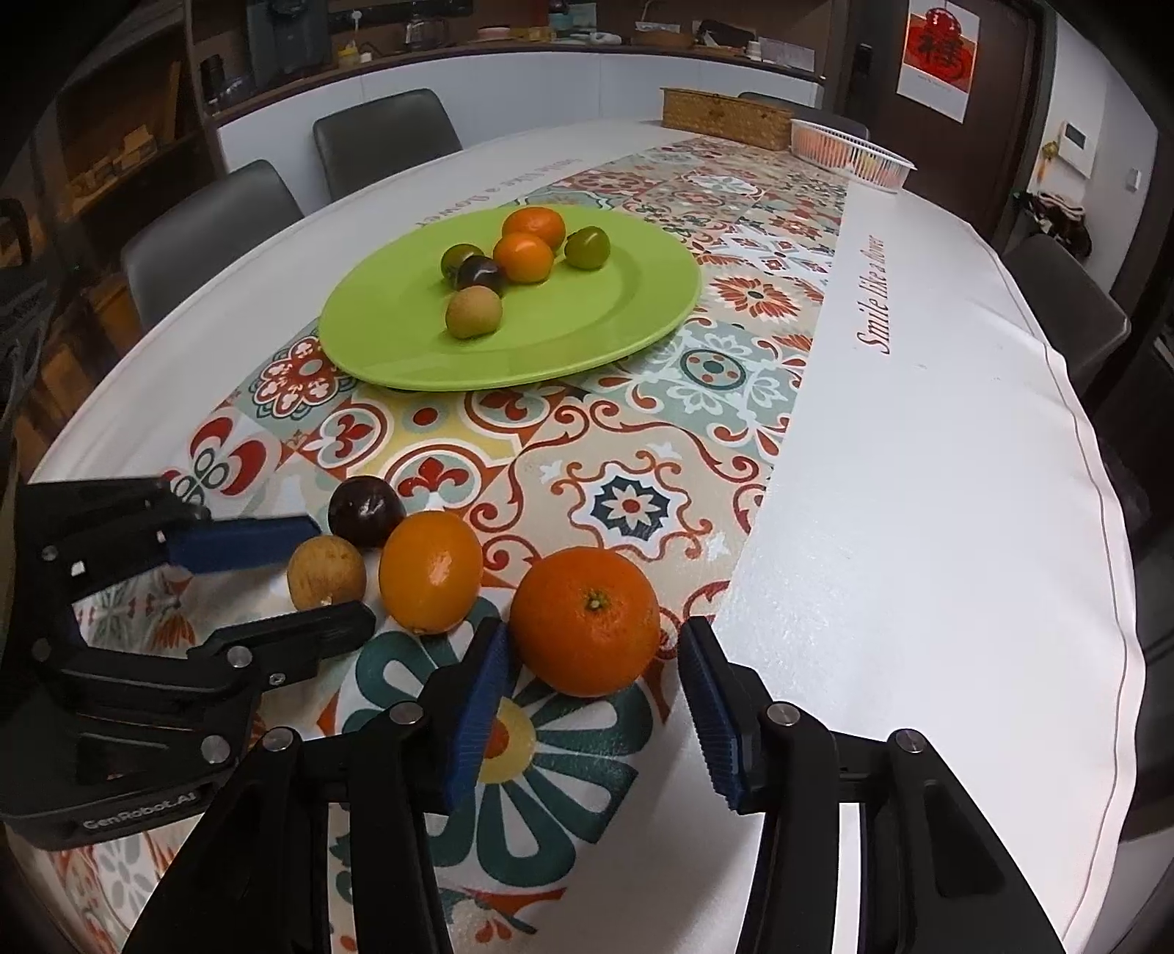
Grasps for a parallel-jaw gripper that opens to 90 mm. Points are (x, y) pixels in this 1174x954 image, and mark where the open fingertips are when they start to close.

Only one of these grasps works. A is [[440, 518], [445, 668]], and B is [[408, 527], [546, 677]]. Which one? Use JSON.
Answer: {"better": "A", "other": "blocked"}

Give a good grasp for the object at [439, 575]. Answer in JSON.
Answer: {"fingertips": [[395, 700], [478, 489]]}

